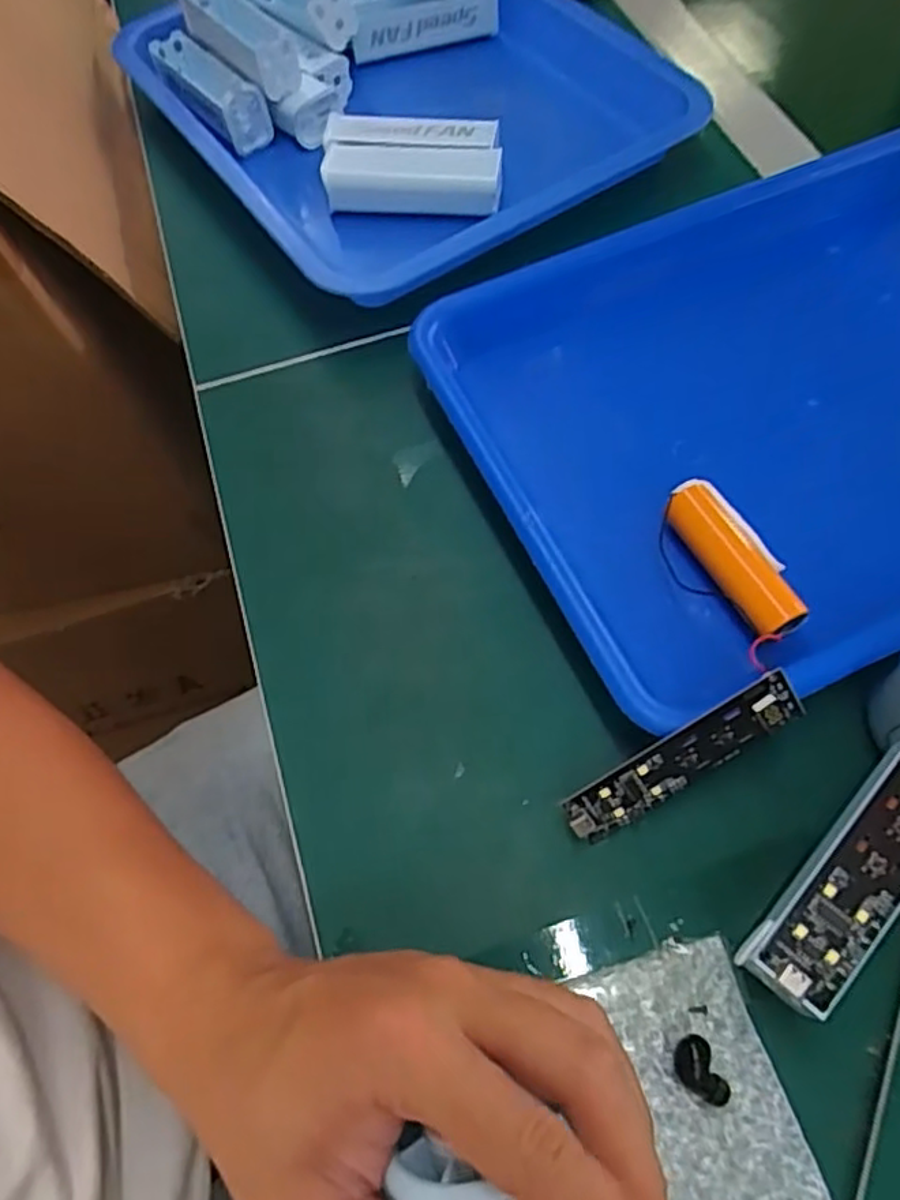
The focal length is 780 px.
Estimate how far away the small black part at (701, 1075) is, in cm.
25.0
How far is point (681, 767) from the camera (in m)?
0.279
